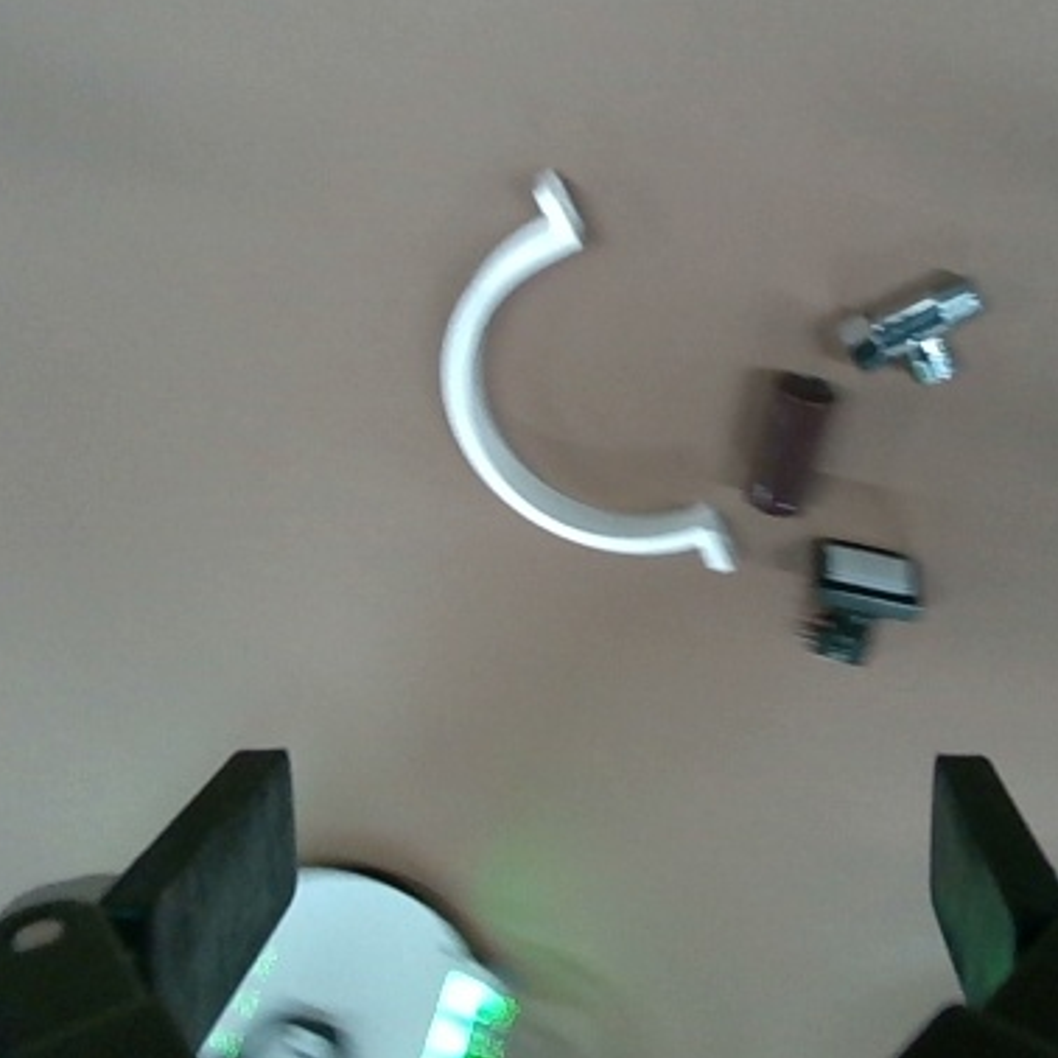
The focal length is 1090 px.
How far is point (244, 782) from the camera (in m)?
0.138
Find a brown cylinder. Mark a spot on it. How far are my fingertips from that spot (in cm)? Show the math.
Where the fingertips would meet: pixel (612, 814), depth: about 16.4 cm
Brown cylinder: pixel (804, 398), depth: about 47.9 cm
Forward = object depth - fingertip depth = 47.9 - 16.4 = 31.5 cm
Right of the fingertips: about 6.5 cm
Down from the fingertips: about -6.4 cm
Straight-line distance = sqrt(forward^2 + right^2 + down^2) = sqrt(31.5^2 + 6.5^2 + (-6.4)^2) = 32.8 cm
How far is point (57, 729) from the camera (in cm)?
61.5
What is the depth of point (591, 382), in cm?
50.6
